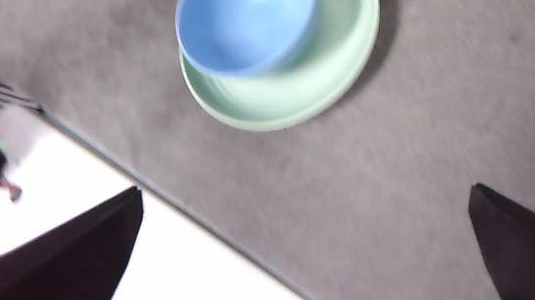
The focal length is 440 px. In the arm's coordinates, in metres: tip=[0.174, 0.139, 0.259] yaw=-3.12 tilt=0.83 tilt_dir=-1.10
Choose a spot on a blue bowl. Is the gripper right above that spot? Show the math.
Blue bowl: at (244, 12)
Where the gripper would land: (442, 238)
Gap right in the picture ≈ -0.163 m
Gap up in the picture ≈ 0.209 m
Picture right, in the arm's axes = (cos(yaw), sin(yaw)) = (cos(-3.12), sin(-3.12)) = (-1.000, -0.022)
Picture up, in the arm's axes = (-sin(yaw), cos(yaw)) = (0.022, -1.000)
Move = gap right · picture right + gap up · picture up = -0.163 · (-1.000, -0.022) + 0.209 · (0.022, -1.000) = (0.168, -0.205) m
Goal = tip + move = (0.174, 0.139) + (0.168, -0.205) = (0.342, -0.066) m
Length of the move = √(0.168² + (-0.205)²) = 0.265 m
Lined up (within 0.02 m)? 0.265 ≥ 0.02, so no
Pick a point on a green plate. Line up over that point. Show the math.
Green plate: at (279, 99)
Where the gripper would land: (442, 238)
Gap right in the picture ≈ -0.128 m
Gap up in the picture ≈ 0.120 m
Picture right, in the arm's axes = (cos(yaw), sin(yaw)) = (cos(-3.12), sin(-3.12)) = (-1.000, -0.022)
Picture up, in the arm's axes = (-sin(yaw), cos(yaw)) = (0.022, -1.000)
Move = gap right · picture right + gap up · picture up = -0.128 · (-1.000, -0.022) + 0.120 · (0.022, -1.000) = (0.131, -0.117) m
Goal = tip + move = (0.174, 0.139) + (0.131, -0.117) = (0.305, 0.022) m
Length of the move = √(0.131² + (-0.117)²) = 0.176 m
Lined up already (within 0.02 m)? 0.176 ≥ 0.02, so no
